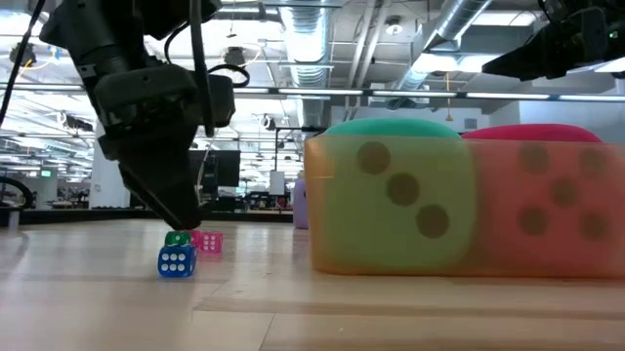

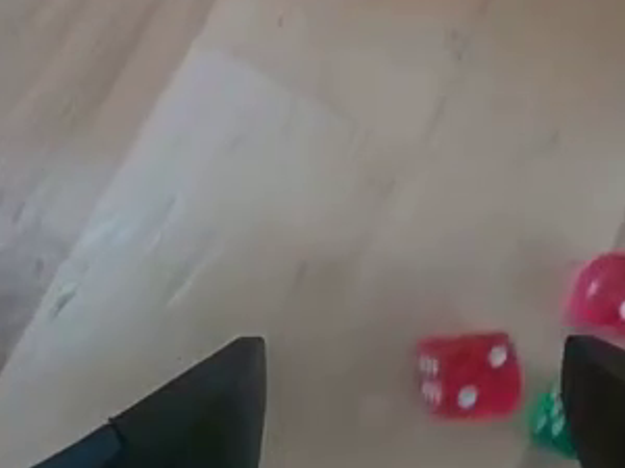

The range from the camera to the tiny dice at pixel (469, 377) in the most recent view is 10.9 cm.
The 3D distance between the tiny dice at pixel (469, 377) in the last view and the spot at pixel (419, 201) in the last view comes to 3.4 cm.
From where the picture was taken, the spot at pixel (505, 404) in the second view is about 11.0 cm away.
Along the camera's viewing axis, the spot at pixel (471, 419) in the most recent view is 12.0 cm out.
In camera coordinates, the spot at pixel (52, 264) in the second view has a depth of 11.5 cm.
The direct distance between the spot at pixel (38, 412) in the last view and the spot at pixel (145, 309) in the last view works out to 2.3 cm.
